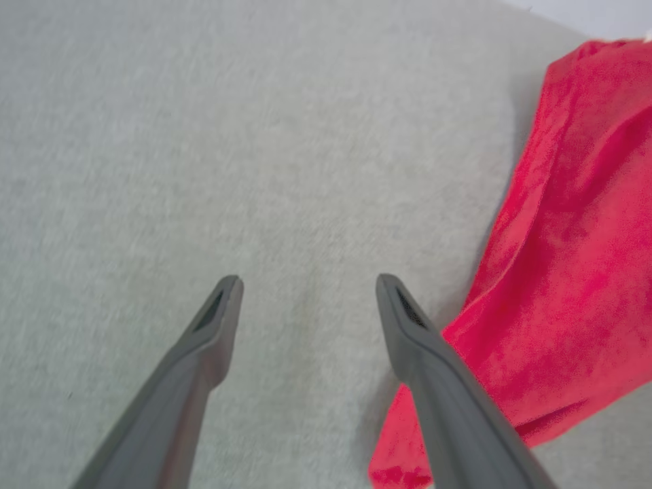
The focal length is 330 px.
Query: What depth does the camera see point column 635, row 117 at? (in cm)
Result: It's 18.0 cm away.
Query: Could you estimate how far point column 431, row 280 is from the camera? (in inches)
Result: I'd estimate 6.4 in.
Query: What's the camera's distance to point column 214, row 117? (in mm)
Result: The camera is 165 mm from point column 214, row 117.
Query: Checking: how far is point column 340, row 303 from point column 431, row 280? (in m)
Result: Just about 0.047 m.
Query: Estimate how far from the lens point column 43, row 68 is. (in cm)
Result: 15.6 cm or so.
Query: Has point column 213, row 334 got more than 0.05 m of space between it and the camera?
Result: yes
